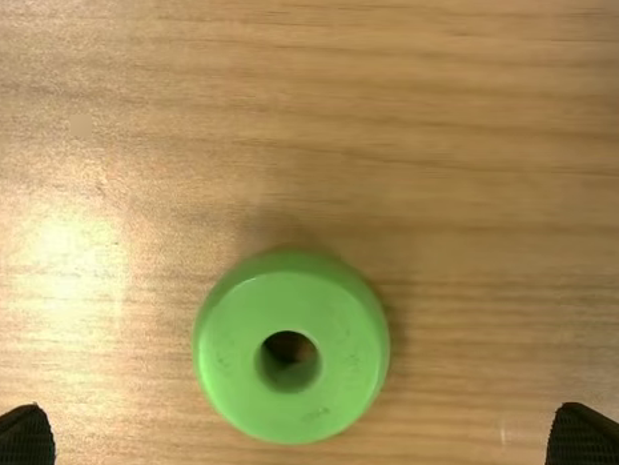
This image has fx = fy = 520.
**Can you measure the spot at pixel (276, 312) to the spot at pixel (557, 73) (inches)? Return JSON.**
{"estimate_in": 3.8}

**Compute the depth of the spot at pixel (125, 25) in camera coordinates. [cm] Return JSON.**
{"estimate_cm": 13.9}

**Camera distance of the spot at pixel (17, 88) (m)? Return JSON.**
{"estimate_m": 0.142}

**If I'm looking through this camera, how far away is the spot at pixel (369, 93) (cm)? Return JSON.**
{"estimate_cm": 14.1}

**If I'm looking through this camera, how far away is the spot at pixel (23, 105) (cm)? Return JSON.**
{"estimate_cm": 14.2}

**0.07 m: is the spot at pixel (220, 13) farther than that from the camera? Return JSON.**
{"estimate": true}

